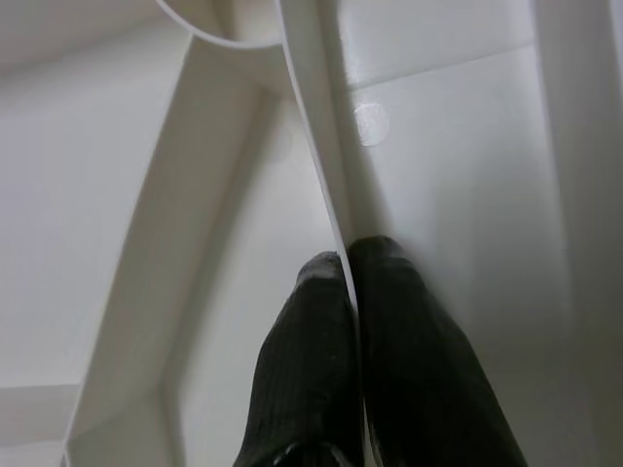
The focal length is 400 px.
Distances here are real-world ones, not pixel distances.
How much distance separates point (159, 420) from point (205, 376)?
0.021 m

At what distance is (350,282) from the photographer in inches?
2.99

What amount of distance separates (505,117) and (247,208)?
0.246 ft

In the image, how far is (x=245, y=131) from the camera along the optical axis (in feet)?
0.384

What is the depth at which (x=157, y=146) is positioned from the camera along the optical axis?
0.302ft

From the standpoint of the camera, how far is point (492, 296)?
9.8cm

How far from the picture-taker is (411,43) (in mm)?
102

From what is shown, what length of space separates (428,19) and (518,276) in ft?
0.226

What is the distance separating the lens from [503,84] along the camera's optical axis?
3.84 inches

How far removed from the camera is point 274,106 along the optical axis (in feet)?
0.383

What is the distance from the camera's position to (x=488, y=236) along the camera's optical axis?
0.323ft

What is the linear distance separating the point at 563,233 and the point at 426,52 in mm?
56

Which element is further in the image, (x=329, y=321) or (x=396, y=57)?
(x=396, y=57)

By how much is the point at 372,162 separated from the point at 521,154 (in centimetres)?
3.7

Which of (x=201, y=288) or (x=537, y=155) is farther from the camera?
(x=201, y=288)

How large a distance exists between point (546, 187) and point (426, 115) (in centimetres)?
3.4

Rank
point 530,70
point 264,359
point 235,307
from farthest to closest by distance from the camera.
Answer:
point 235,307 → point 530,70 → point 264,359

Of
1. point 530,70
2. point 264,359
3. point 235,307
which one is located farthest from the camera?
point 235,307

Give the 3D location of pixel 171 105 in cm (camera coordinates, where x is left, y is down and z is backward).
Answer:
(3.3, -2.9, -9.0)

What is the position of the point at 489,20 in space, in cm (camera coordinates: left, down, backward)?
(-4.3, -5.2, -9.7)

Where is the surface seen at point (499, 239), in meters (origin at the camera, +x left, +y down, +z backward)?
(-0.046, 0.002, -0.098)

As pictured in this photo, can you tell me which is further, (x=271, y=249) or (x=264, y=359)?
(x=271, y=249)

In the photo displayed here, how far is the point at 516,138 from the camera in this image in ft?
0.320
